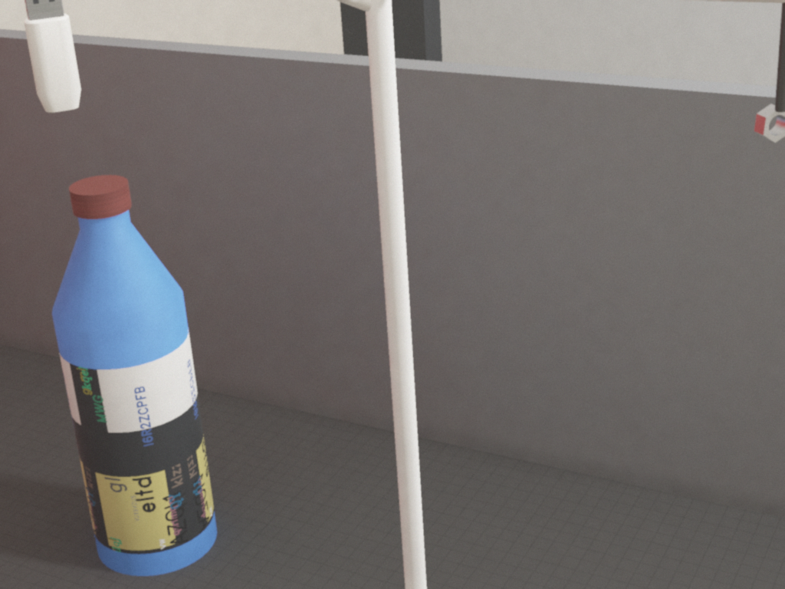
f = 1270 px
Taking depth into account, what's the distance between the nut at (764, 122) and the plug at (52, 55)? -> Roughly 238 mm
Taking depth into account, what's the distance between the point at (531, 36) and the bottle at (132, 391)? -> Roughly 3566 mm
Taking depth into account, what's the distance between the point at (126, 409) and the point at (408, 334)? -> Roughly 205 mm
